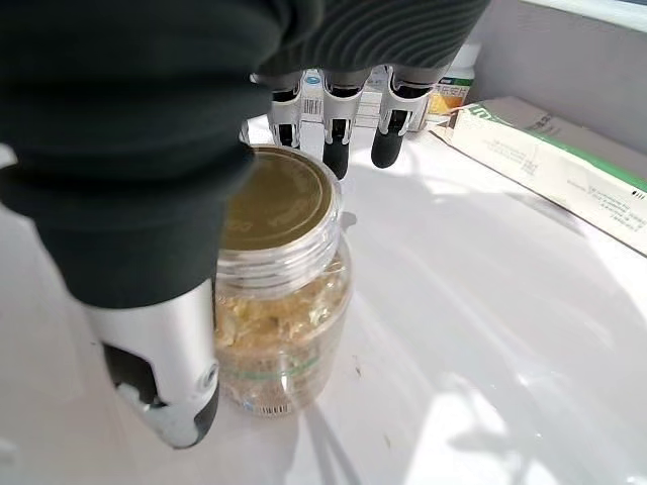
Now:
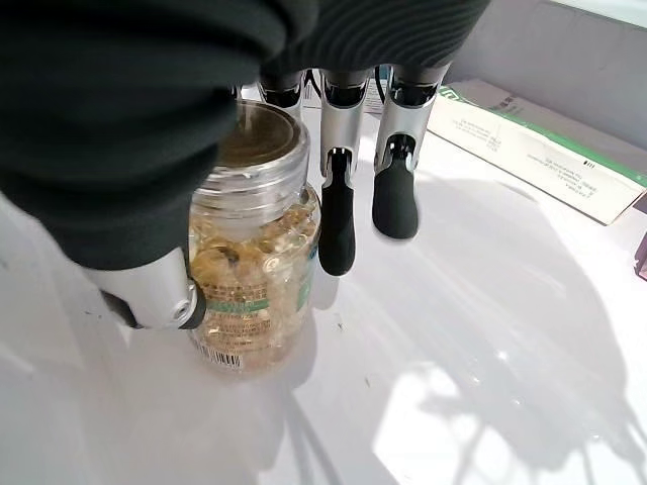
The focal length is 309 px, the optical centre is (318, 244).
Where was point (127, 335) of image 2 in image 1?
hidden
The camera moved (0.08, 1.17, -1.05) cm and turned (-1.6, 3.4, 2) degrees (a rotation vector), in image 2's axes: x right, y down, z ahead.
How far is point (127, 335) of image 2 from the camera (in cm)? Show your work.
Match in image 1: hidden, so can't triangulate
Depth ~ 14.1 cm
